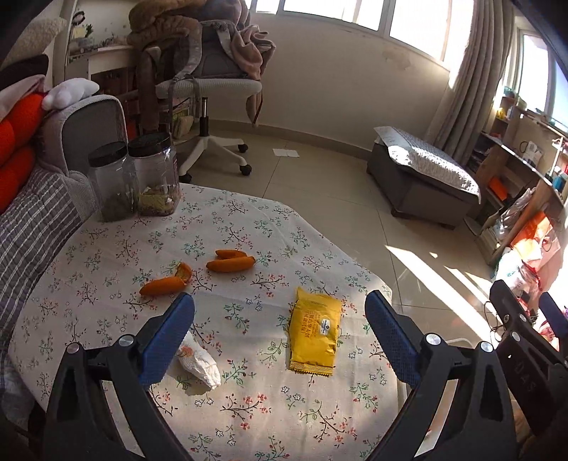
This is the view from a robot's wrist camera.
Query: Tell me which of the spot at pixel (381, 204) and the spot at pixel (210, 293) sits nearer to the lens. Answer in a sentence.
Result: The nearer one is the spot at pixel (210, 293).
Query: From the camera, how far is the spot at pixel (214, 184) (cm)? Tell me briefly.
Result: Approximately 101.0 cm.
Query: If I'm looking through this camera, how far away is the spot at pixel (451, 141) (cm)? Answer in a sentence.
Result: It's roughly 117.2 cm from the lens.
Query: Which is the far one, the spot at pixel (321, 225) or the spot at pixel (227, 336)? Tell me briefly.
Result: The spot at pixel (321, 225).
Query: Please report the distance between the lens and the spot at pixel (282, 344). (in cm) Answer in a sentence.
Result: The spot at pixel (282, 344) sits about 26.8 cm away.
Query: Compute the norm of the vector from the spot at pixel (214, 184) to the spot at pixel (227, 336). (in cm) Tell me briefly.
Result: Somewhere around 86.6 cm.
